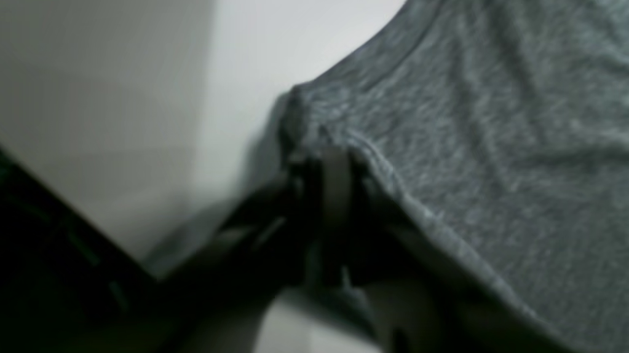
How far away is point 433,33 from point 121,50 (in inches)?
5.71

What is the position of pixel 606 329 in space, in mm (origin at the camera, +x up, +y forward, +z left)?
(-89, 185, -169)

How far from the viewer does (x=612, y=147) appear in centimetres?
19.2

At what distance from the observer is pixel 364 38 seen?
16.4cm

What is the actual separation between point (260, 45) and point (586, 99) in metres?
0.184

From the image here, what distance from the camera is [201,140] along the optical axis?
14.0 centimetres

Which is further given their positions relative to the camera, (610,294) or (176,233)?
(610,294)

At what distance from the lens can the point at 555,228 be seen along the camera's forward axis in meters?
0.183

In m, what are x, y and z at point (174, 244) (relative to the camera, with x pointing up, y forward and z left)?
(-0.027, 0.133, 0.056)

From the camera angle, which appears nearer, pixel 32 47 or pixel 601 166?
pixel 32 47

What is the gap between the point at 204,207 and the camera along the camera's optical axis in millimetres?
138

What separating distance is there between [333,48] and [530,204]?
0.439 ft

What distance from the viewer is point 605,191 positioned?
19.3cm

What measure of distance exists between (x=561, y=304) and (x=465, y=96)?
12.8cm

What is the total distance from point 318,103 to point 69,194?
0.106 m

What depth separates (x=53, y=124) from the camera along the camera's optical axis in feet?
0.419

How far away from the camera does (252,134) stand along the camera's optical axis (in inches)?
5.74

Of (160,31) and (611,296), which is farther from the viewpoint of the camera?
(611,296)

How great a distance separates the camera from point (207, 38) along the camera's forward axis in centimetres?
14.6

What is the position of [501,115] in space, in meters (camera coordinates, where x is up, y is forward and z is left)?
(0.032, 0.174, -0.098)

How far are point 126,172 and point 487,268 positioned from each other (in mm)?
177
